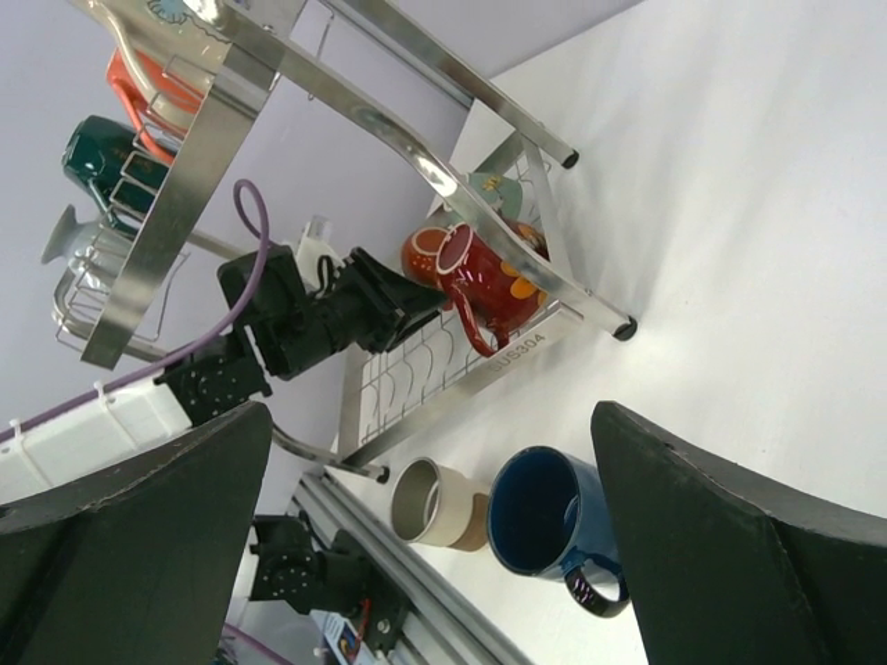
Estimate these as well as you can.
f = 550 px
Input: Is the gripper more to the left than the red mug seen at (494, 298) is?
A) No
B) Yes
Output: B
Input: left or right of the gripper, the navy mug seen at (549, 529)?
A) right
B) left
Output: A
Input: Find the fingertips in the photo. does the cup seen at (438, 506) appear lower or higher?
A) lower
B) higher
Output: A
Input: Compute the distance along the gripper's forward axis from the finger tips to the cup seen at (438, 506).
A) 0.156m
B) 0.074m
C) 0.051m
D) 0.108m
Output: D
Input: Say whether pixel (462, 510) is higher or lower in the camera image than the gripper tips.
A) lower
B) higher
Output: A
